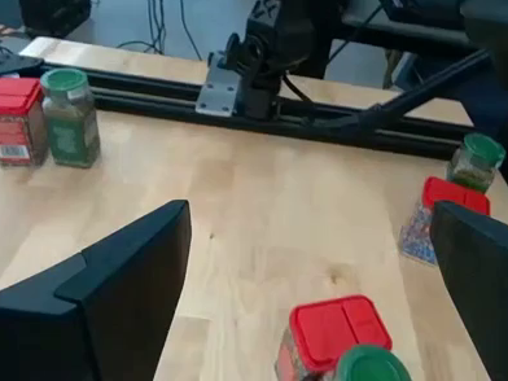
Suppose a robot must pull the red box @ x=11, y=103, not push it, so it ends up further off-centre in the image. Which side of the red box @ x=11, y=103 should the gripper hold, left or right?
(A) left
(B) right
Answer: A
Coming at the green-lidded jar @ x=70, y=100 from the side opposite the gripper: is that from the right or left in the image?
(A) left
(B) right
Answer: A
